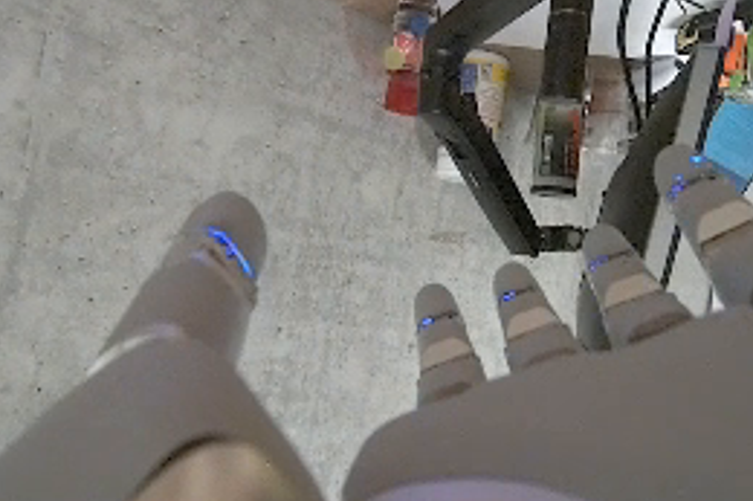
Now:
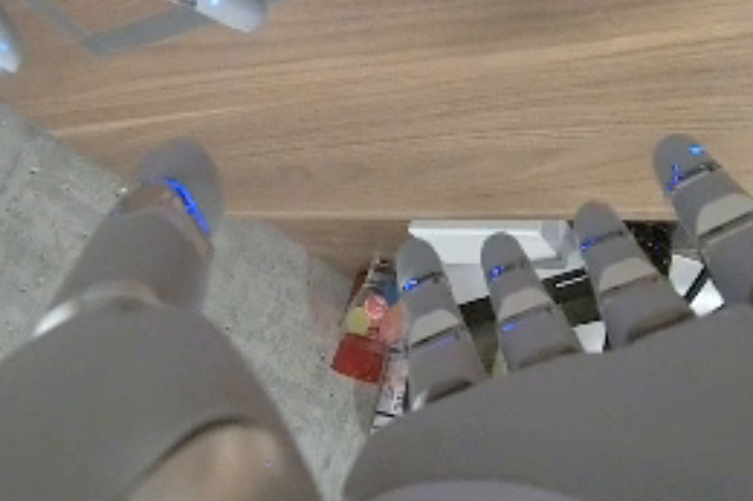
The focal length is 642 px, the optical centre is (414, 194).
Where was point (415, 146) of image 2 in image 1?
out of view
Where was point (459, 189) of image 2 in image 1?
out of view
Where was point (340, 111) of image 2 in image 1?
out of view
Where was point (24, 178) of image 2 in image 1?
out of view
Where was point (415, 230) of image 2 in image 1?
out of view
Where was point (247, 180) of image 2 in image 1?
out of view
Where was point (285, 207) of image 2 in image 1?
out of view
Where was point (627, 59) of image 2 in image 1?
out of view
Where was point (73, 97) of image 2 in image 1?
out of view
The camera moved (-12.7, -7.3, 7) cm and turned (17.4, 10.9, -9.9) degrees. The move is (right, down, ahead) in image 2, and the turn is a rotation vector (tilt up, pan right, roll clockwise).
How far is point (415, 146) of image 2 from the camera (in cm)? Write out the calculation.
In image 1: out of view, so can't triangulate
Depth ≈ 45.1 cm
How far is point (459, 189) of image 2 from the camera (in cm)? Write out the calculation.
In image 1: out of view, so can't triangulate
Depth ≈ 49.2 cm
